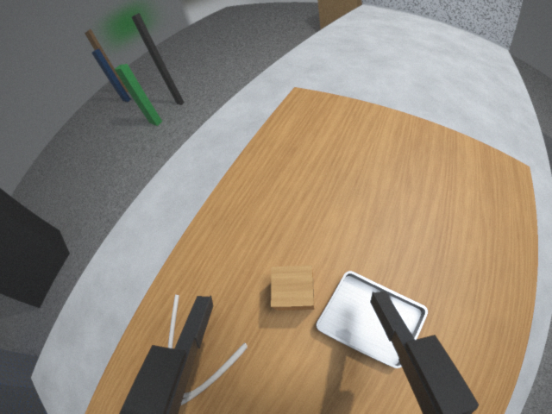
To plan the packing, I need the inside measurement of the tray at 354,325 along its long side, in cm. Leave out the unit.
8
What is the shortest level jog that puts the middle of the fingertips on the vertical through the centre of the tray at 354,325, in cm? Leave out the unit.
6
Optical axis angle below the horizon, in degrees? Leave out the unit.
58
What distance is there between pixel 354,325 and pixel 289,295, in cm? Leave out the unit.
6
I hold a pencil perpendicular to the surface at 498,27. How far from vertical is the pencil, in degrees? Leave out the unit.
90
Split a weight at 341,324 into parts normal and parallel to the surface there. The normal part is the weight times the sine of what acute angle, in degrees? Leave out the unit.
90
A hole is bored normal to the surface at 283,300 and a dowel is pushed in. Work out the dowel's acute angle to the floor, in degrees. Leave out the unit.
90
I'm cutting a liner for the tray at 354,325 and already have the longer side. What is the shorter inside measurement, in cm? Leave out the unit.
5
